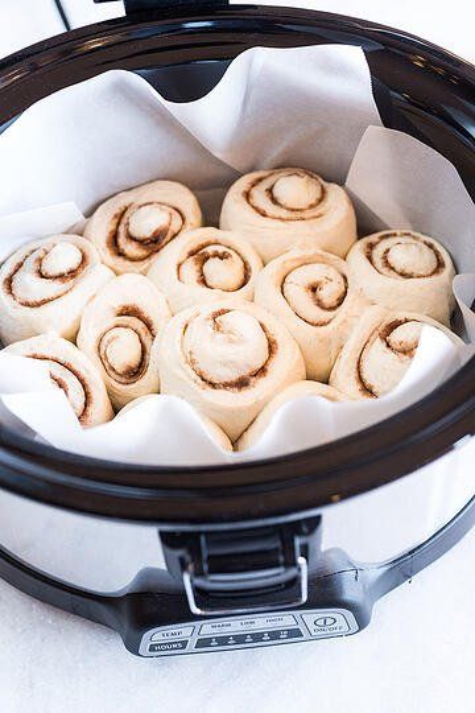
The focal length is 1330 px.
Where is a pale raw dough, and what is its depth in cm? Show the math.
Location: (227, 361)
Edge pixels: (158, 351), (304, 370)
Size in pixels = √((304 − 158)² + (370 − 351)²) = 147 px
Physical size ≈ 8.5 cm
Distance from the camera = focal length × physical size ÷ size in pixels = 1330 × 8.5 ÷ 147 = 76.9 cm
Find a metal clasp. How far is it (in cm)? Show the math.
Location: (243, 567)
Edge pixels: (170, 573), (314, 557)
Size in pixels = √((314 − 170)² + (573 − 557)²) = 145 px
Physical size ≈ 6.9 cm
Distance from the camera = focal length × physical size ÷ size in pixels = 1330 × 6.9 ÷ 145 = 63.3 cm
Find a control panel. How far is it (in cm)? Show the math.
Location: (247, 630)
Edge pixels: (141, 643), (355, 619)
Size in pixels = √((355 − 141)² + (643 − 619)²) = 215 px
Physical size ≈ 11.6 cm
Distance from the camera = focal length × physical size ÷ size in pixels = 1330 × 11.6 ÷ 215 = 71.8 cm
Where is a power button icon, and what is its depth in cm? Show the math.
Location: (326, 623)
Edge pixels: (304, 621), (350, 627)
Size in pixels = √((350 − 304)² + (627 − 621)²) = 46 px
Physical size ≈ 2.5 cm
Distance from the camera = focal length × physical size ÷ size in pixels = 1330 × 2.5 ÷ 46 = 72.3 cm
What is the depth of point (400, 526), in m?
0.694
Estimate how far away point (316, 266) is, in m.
0.832
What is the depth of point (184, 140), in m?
0.892
